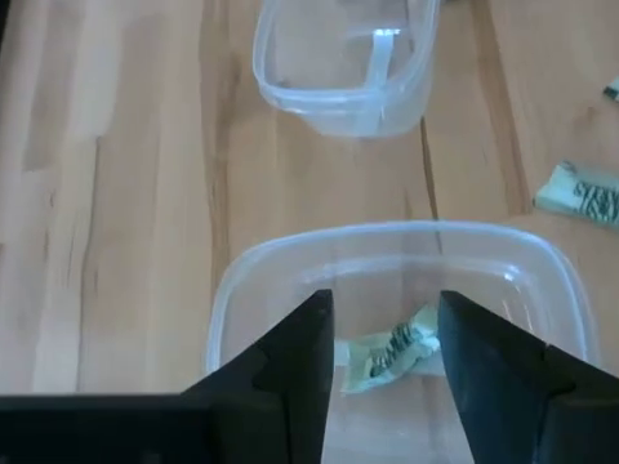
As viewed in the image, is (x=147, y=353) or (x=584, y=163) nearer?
(x=584, y=163)

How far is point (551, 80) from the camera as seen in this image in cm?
19.6

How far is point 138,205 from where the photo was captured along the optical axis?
28.3 centimetres

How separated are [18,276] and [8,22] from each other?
0.803ft

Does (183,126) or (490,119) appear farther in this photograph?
(183,126)

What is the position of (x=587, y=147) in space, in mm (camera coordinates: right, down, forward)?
(129, -39, 181)

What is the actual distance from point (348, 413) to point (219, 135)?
181 mm

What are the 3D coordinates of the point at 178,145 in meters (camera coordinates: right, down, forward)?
(-0.085, -0.057, 0.283)

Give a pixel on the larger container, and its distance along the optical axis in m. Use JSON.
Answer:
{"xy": [399, 263], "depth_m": 0.202}

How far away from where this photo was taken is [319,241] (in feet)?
0.734

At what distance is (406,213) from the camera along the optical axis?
0.684 ft

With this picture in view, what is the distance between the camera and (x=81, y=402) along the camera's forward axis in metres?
0.037

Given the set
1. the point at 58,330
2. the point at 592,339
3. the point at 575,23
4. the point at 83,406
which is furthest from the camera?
the point at 58,330

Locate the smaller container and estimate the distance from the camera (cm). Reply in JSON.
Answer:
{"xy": [344, 65], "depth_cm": 24.6}

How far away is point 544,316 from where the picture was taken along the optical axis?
17.1 cm

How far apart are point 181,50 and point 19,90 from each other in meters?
0.160

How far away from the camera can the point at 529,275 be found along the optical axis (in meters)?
0.177

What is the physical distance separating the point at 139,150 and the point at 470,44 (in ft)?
0.723

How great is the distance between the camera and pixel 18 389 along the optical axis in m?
0.282
